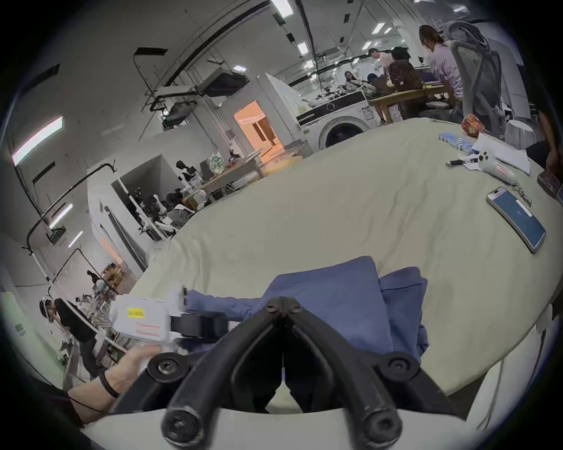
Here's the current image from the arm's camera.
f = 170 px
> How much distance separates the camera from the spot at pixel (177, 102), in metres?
Roughly 3.704 m.
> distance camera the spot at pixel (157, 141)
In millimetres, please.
About 3793 mm.
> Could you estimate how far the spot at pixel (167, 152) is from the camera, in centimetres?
I'd estimate 409.1 cm.
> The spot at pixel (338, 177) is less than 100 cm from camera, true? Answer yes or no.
Yes
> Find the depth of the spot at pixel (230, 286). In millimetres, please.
Depth: 346 mm.
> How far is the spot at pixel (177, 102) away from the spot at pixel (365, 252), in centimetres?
Looks like 633.5 cm.
